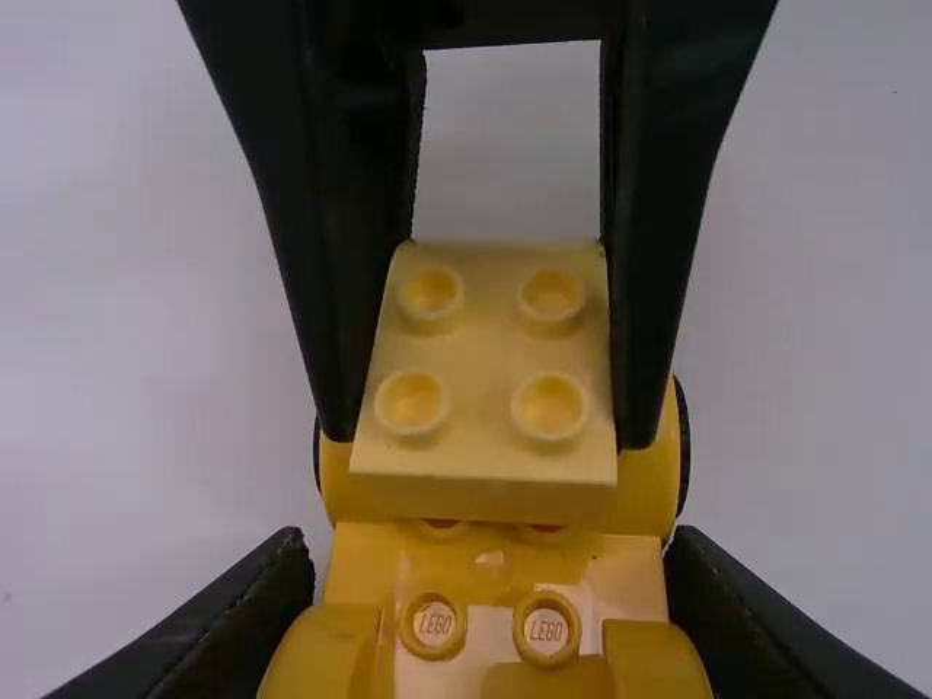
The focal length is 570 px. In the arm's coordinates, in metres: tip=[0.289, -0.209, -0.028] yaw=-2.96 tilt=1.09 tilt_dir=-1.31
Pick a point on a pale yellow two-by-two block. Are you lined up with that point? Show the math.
Pale yellow two-by-two block: at (482, 342)
Where the gripper would land, going straight down: (481, 561)
Error right in the picture ~ 0.006 m
Error up in the picture ~ 0.019 m
Picture right, in the arm's axes = (cos(yaw), sin(yaw)) = (cos(-2.96), sin(-2.96)) = (-0.984, -0.181)
Picture up, in the arm's axes = (-sin(yaw), cos(yaw)) = (0.181, -0.984)
Move = error right * picture right + error up * picture up = 0.006 * (-0.984, -0.181) + 0.019 * (0.181, -0.984) = (-0.002, -0.020) m
New position = tip + move = (0.289, -0.209) + (-0.002, -0.020) = (0.287, -0.229) m
Distance to move = sqrt((-0.002)**2 + (-0.020)**2) = 0.02010 m
Lined up (within 0.02 m)? 0.02010 >= 0.02, so no
